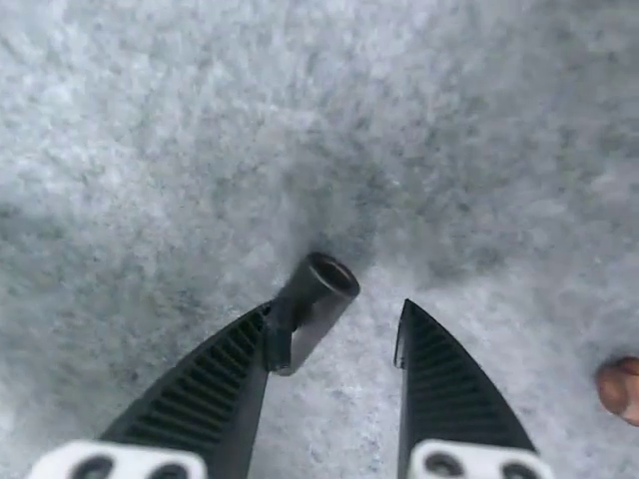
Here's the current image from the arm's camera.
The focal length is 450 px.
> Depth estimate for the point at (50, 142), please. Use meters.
Depth: 0.121 metres.
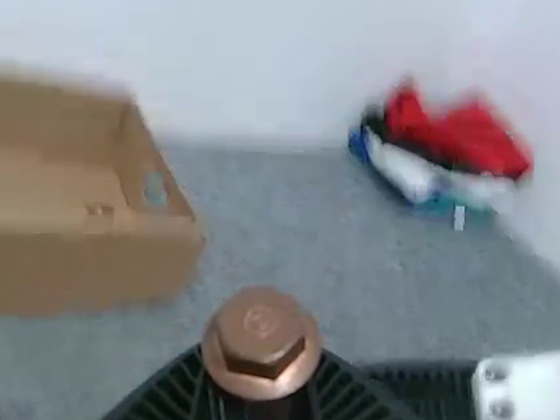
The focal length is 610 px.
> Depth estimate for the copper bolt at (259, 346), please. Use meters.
Depth: 0.111 metres.
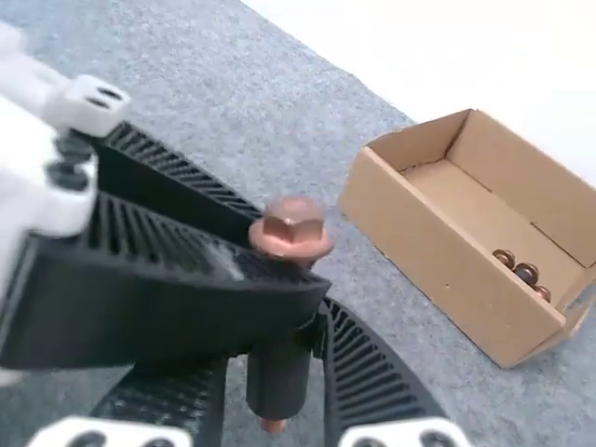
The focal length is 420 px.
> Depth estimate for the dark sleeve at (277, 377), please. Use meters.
Depth: 0.126 metres.
